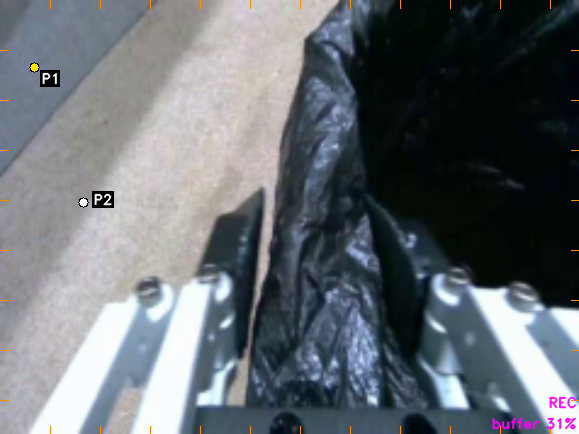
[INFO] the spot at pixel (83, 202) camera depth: 37.7 centimetres
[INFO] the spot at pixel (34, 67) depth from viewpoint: 34.6 centimetres
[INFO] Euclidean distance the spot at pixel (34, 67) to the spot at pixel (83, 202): 12.8 centimetres
